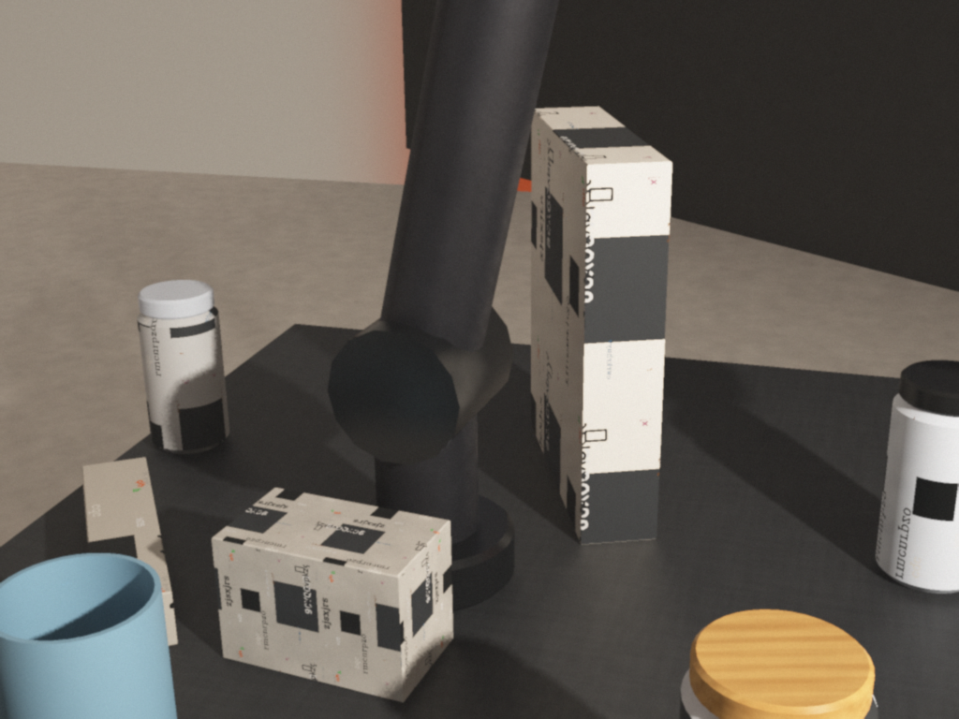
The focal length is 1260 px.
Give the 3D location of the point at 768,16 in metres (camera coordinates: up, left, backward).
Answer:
(1.145, -0.964, -4.195)

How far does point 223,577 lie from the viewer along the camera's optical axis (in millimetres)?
706

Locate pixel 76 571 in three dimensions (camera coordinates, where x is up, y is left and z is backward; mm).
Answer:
(-110, 210, -655)

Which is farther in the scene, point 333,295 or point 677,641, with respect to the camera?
point 333,295

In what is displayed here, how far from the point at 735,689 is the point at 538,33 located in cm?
35.6

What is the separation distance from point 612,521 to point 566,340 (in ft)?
0.41

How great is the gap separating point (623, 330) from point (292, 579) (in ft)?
0.86

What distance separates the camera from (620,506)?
0.84 meters

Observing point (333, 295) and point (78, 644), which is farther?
point (333, 295)

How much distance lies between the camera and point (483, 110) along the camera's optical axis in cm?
66.6

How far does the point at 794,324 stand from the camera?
11.826 ft

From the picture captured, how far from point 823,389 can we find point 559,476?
0.31 metres

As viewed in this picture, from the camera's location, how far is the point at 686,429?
3.355ft

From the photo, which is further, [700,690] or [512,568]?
[512,568]

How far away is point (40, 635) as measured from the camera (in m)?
0.66

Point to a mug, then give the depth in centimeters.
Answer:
(93,663), 58.6 centimeters

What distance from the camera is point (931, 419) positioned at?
29.32 inches

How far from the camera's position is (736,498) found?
90.7cm
